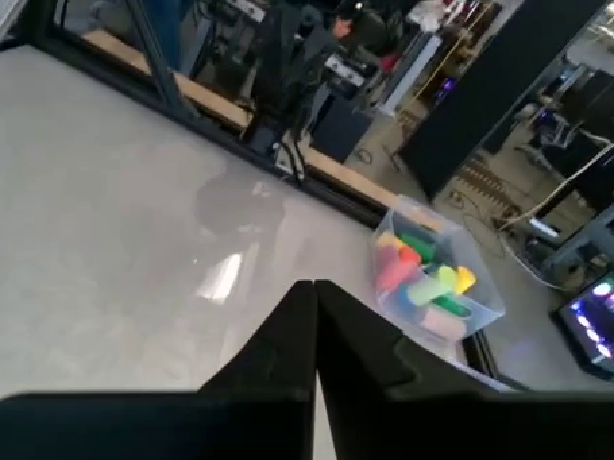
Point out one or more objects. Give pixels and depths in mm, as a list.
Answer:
- lit screen (607, 316): 2917 mm

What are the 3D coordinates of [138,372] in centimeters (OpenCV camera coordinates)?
(-13.2, 11.2, 33.0)

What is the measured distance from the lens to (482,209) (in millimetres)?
4132

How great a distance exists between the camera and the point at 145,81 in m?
0.669

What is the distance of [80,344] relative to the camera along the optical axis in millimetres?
321

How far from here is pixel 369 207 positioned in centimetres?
75.7

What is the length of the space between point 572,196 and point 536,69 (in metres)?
1.405

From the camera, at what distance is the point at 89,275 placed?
37.1cm

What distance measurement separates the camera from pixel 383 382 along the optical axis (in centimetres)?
6.1

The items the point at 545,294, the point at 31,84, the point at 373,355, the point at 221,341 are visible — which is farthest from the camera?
the point at 545,294

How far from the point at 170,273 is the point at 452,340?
0.366m

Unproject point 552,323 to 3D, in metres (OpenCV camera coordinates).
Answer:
(1.662, 0.635, 3.106)

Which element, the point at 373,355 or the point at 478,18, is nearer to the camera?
the point at 373,355

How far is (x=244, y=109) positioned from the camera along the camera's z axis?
77.5 cm

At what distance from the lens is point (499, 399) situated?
37 millimetres

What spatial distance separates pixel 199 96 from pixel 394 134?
3.937 m

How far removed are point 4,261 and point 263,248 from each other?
0.278 m

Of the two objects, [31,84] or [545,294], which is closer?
[31,84]
